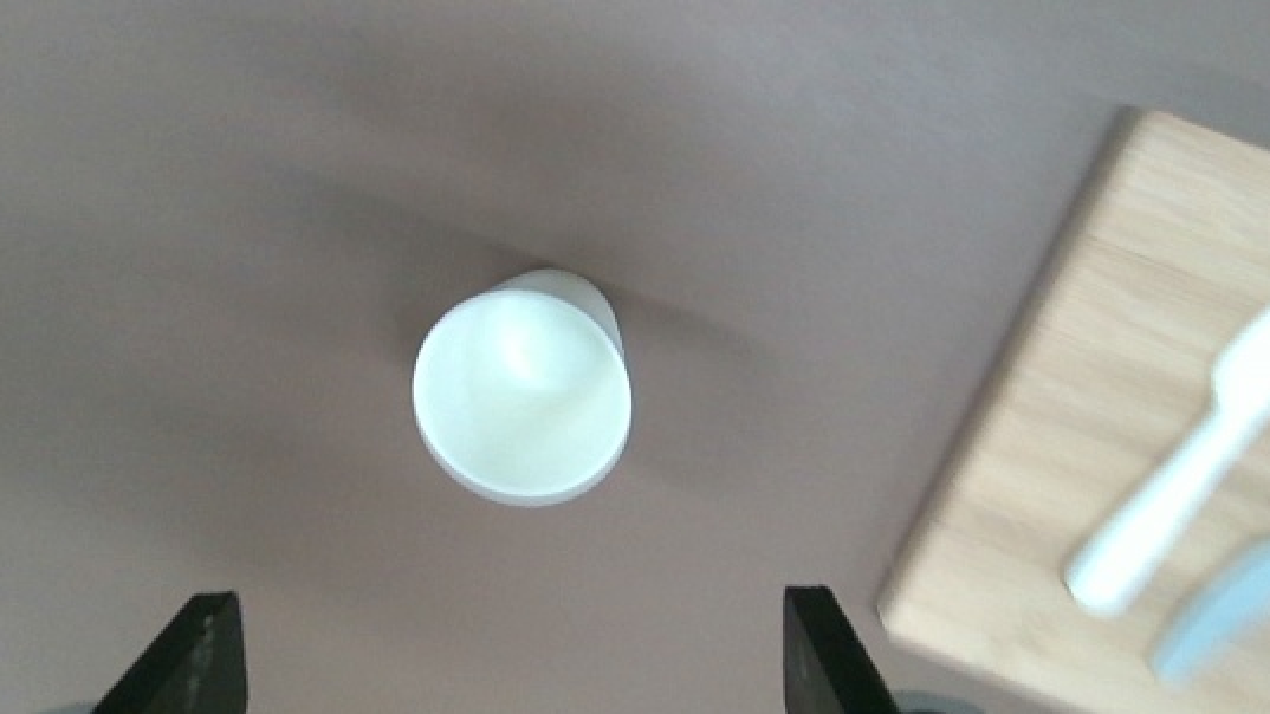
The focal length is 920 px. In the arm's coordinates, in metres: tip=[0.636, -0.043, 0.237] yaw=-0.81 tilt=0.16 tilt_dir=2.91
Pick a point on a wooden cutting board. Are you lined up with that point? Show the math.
Wooden cutting board: at (1134, 429)
Going straight down, the gripper lands at: (607, 318)
Offset right in the image ≈ 0.207 m
Offset up in the image ≈ -0.047 m
Image right, in the arm's axes = (cos(yaw), sin(yaw)) = (cos(-0.81), sin(-0.81)) = (0.689, -0.724)
Image up, in the arm's axes = (-sin(yaw), cos(yaw)) = (0.724, 0.689)
Move = offset right * image right + offset up * image up = 0.207 * (0.689, -0.724) + (-0.047) * (0.724, 0.689) = (0.109, -0.182) m
Target = tip + move = (0.636, -0.043) + (0.109, -0.182) = (0.745, -0.225) m
Length of the move = sqrt(0.109^2 + (-0.182)^2) = 0.212 m
Lined up (within 0.02 m)? 0.212 >= 0.02, so no
